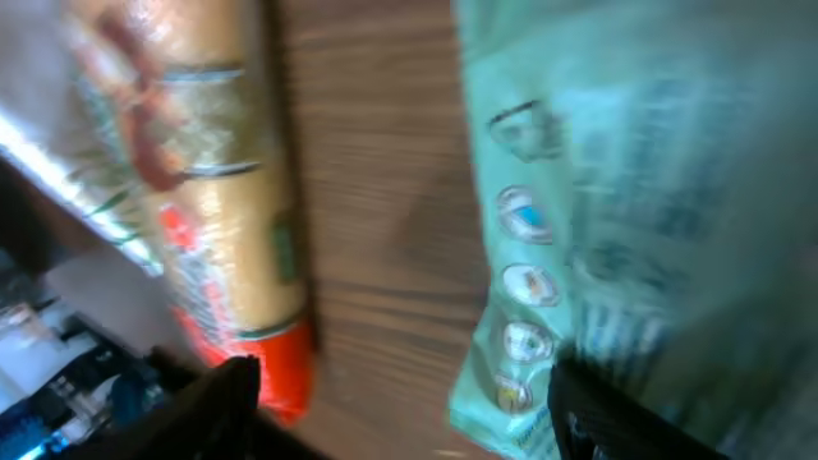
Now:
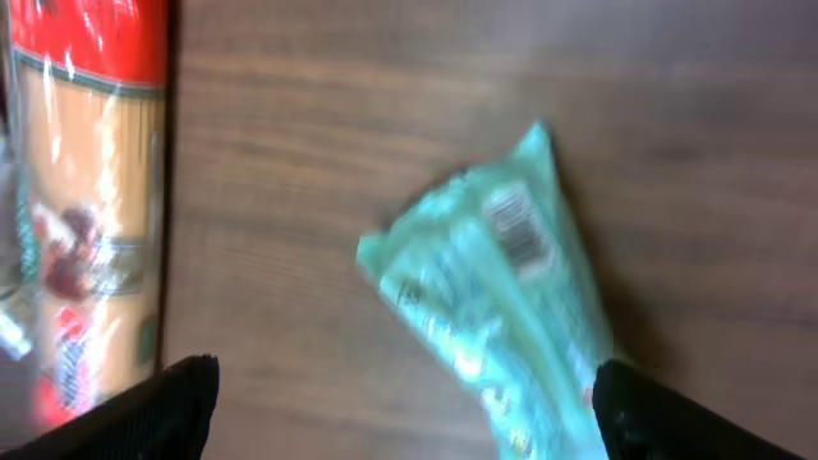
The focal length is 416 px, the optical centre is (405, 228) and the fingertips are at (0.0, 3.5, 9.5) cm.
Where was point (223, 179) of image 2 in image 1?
out of view
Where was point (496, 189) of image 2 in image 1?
out of view
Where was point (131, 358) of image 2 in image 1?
[270, 275]
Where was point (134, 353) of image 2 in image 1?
[273, 267]
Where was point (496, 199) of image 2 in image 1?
out of view
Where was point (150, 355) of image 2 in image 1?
[295, 276]
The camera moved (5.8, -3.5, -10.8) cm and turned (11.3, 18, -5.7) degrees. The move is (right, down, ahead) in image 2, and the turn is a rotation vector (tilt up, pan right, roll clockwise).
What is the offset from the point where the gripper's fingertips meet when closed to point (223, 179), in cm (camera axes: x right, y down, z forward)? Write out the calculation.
Match in image 1: out of view, so can't triangulate
Estimated depth ≈ 20.0 cm
Right of the camera = (x - centre x) * depth / focal length = (223 - 405) * 20.0 / 416 = -8.8 cm
Down from the camera = (y - centre y) * depth / focal length = (179 - 228) * 20.0 / 416 = -2.4 cm
Offset = (right, down, depth) - fingertips = (-8.8, -2.4, 20.0) - (0.0, 3.5, 9.5) = (-8.8, -5.9, 10.5) cm
If I closed now, would that point be between the fingertips? no
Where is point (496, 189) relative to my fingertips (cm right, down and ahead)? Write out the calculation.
Match in image 1: out of view, so can't triangulate
Estimated depth ≈ 14.7 cm
Right of the camera = (x - centre x) * depth / focal length = (496 - 405) * 14.7 / 416 = 3.2 cm
Down from the camera = (y - centre y) * depth / focal length = (189 - 228) * 14.7 / 416 = -1.4 cm
Offset = (right, down, depth) - fingertips = (3.2, -1.4, 14.7) - (0.0, 3.5, 9.5) = (3.2, -4.9, 5.2) cm
If I closed now, would that point be between the fingertips? no
